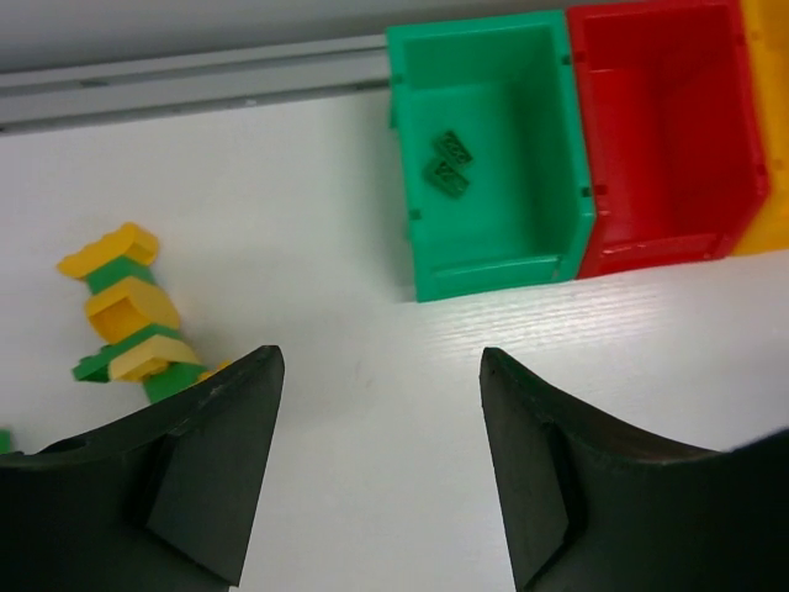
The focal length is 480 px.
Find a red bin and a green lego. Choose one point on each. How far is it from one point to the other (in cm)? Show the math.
Red bin: at (661, 64), depth ≈ 38.4 cm
Green lego: at (179, 376), depth ≈ 33.2 cm
Difference in the image plane ≈ 43.8 cm
Depth difference = 38.4 - 33.2 = 5.2 cm
Total distance = sqrt(difference in the image plane^2 + depth difference^2) = sqrt(43.8^2 + 5.2^2) = 44.1 cm
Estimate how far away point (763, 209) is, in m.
0.326
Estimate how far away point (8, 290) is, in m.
0.372
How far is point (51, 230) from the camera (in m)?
0.375
